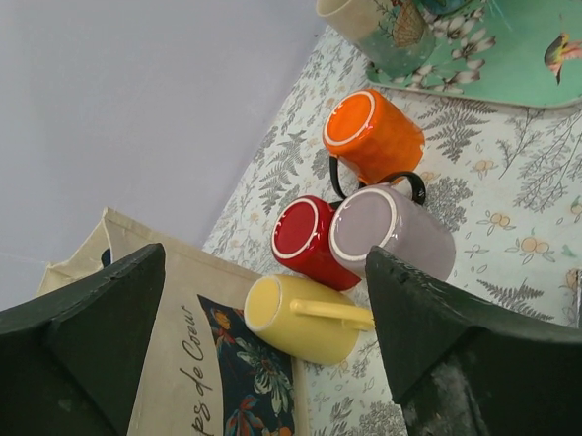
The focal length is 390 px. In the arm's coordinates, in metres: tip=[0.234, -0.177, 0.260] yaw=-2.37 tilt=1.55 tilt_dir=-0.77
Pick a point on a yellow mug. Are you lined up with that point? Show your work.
Yellow mug: pixel (298, 315)
Spot straight below the gripper: (513, 374)
Gap right in the picture ~ -0.136 m
Gap up in the picture ~ 0.062 m
Picture right, in the arm's axes = (cos(yaw), sin(yaw)) = (cos(-2.37), sin(-2.37)) = (-0.717, -0.697)
Picture up, in the arm's axes = (-sin(yaw), cos(yaw)) = (0.697, -0.717)
Move = gap right * picture right + gap up * picture up = -0.136 * (-0.717, -0.697) + 0.062 * (0.697, -0.717) = (0.141, 0.050) m
New position = tip + move = (0.234, -0.177) + (0.141, 0.050) = (0.375, -0.127) m
Distance to move = sqrt(0.141**2 + 0.050**2) = 0.150 m
Lined up (within 0.02 m)? 0.150 >= 0.02, so no
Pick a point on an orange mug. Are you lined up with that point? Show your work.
Orange mug: pixel (370, 135)
Spot straight below the gripper: (513, 374)
Gap right in the picture ~ -0.029 m
Gap up in the picture ~ 0.225 m
Picture right, in the arm's axes = (cos(yaw), sin(yaw)) = (cos(-2.37), sin(-2.37)) = (-0.717, -0.697)
Picture up, in the arm's axes = (-sin(yaw), cos(yaw)) = (0.697, -0.717)
Move = gap right * picture right + gap up * picture up = -0.029 * (-0.717, -0.697) + 0.225 * (0.697, -0.717) = (0.178, -0.141) m
New position = tip + move = (0.234, -0.177) + (0.178, -0.141) = (0.412, -0.318) m
Distance to move = sqrt(0.178**2 + (-0.141)**2) = 0.227 m
Lined up (within 0.02 m)? 0.227 >= 0.02, so no
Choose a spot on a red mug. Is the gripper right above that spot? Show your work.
Red mug: pixel (300, 239)
Spot straight below the gripper: (513, 374)
Gap right in the picture ~ -0.126 m
Gap up in the picture ~ 0.141 m
Picture right, in the arm's axes = (cos(yaw), sin(yaw)) = (cos(-2.37), sin(-2.37)) = (-0.717, -0.697)
Picture up, in the arm's axes = (-sin(yaw), cos(yaw)) = (0.697, -0.717)
Move = gap right * picture right + gap up * picture up = -0.126 * (-0.717, -0.697) + 0.141 * (0.697, -0.717) = (0.189, -0.013) m
New position = tip + move = (0.234, -0.177) + (0.189, -0.013) = (0.423, -0.190) m
Distance to move = sqrt(0.189**2 + (-0.013)**2) = 0.189 m
Lined up (within 0.02 m)? 0.189 >= 0.02, so no
